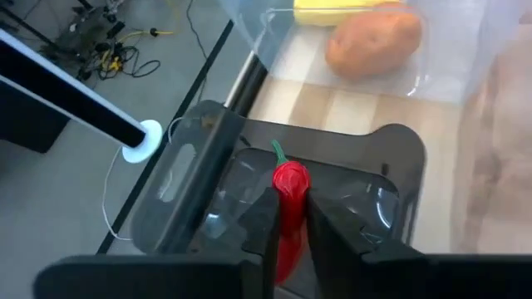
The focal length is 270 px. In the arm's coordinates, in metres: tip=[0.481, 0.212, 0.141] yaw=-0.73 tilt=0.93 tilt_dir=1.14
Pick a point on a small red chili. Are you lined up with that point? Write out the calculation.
Small red chili: pixel (290, 179)
Going straight down, the gripper lands at: (293, 198)
Error right in the image ≈ 0.003 m
Error up in the image ≈ 0.003 m
Image right, in the arm's axes = (cos(yaw), sin(yaw)) = (cos(-0.73), sin(-0.73)) = (0.745, -0.667)
Image up, in the arm's axes = (-sin(yaw), cos(yaw)) = (0.667, 0.745)
Move = error right · image right + error up · image up = 0.003 · (0.745, -0.667) + 0.003 · (0.667, 0.745) = (0.004, 0.000) m
Target = tip + move = (0.481, 0.212) + (0.004, 0.000) = (0.485, 0.212) m
Distance to move = √(0.004² + 0.000²) = 0.004 m
Lined up (within 0.02 m)? 0.004 < 0.02, so yes
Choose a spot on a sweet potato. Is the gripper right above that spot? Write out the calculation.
Sweet potato: pixel (371, 41)
Going straight down, the gripper lands at: (293, 198)
Error right in the image ≈ 0.054 m
Error up in the image ≈ 0.144 m
Image right, in the arm's axes = (cos(yaw), sin(yaw)) = (cos(-0.73), sin(-0.73)) = (0.745, -0.667)
Image up, in the arm's axes = (-sin(yaw), cos(yaw)) = (0.667, 0.745)
Move = error right · image right + error up · image up = 0.054 · (0.745, -0.667) + 0.144 · (0.667, 0.745) = (0.136, 0.071) m
Target = tip + move = (0.481, 0.212) + (0.136, 0.071) = (0.617, 0.283) m
Distance to move = √(0.136² + 0.071²) = 0.153 m
Lined up (within 0.02 m)? 0.153 ≥ 0.02, so no
